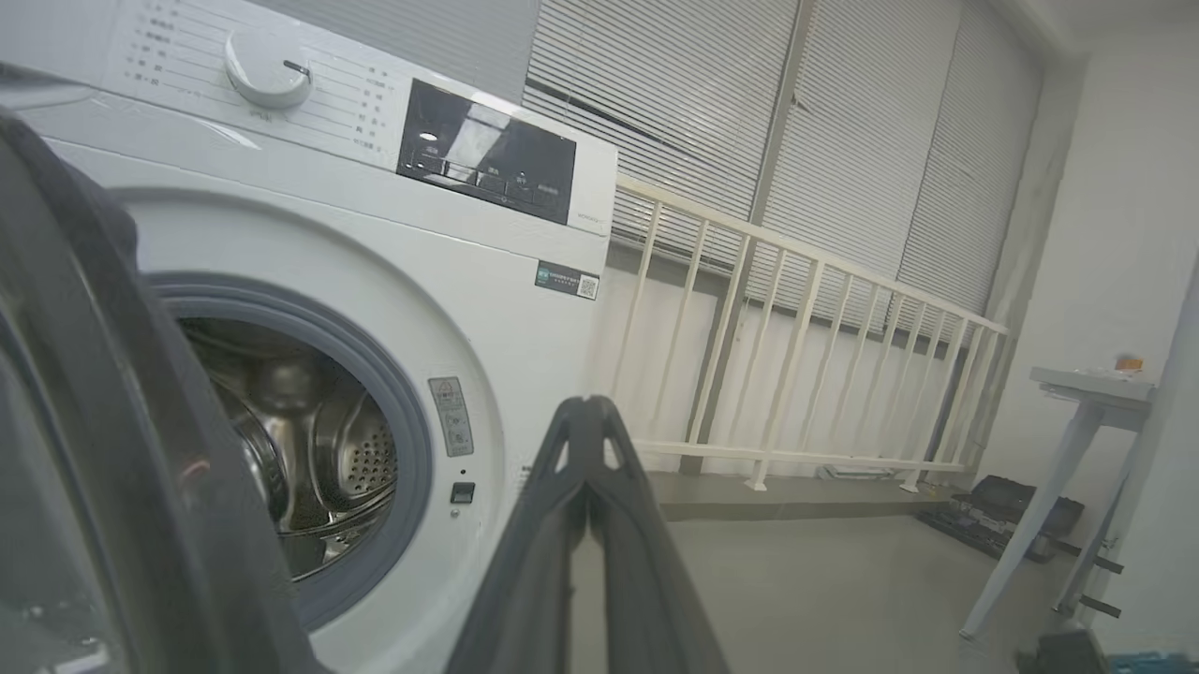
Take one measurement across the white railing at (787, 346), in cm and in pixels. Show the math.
Real span ≈ 68.2 cm
Endpoints: (749, 458), (821, 251)
Span in the image = √((821 − 749)² + (458 − 251)²) = 219 px
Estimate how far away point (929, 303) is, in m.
1.519
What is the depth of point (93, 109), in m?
0.275
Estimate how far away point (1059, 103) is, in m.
1.859
